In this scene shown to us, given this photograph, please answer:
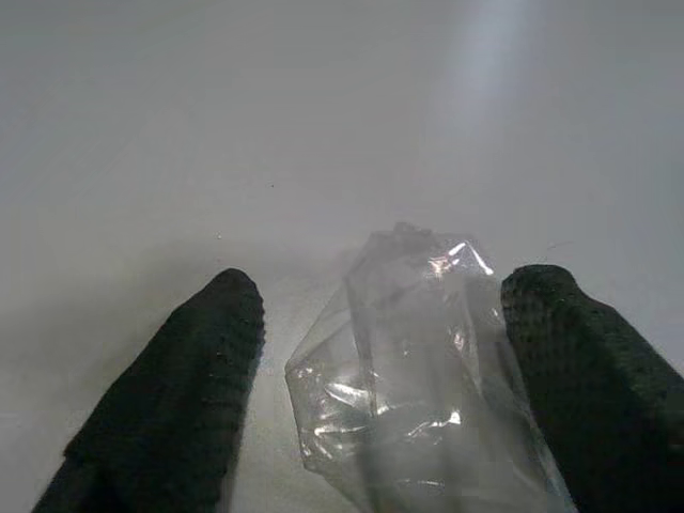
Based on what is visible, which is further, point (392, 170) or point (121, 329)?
point (392, 170)

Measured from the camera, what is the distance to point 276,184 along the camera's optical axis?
14.2cm

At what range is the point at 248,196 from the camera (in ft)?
0.457

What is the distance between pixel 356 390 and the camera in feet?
0.307

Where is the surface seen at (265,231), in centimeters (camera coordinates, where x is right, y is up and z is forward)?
(-2.4, 0.7, 13.2)

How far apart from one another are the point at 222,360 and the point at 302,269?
0.051 meters

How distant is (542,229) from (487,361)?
61 mm

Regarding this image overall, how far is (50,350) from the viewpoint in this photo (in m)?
0.103

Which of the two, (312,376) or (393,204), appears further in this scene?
(393,204)

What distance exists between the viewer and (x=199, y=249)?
0.127 metres

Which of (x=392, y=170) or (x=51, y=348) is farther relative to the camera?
(x=392, y=170)

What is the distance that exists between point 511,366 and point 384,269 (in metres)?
0.037

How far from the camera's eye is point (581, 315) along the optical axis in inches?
3.09

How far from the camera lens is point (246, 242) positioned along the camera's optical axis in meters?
0.130

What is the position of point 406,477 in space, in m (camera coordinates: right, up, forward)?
(0.011, -0.043, 0.085)

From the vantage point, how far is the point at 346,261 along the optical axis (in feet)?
0.418

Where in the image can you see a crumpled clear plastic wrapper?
(412, 368)

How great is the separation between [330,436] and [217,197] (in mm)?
82
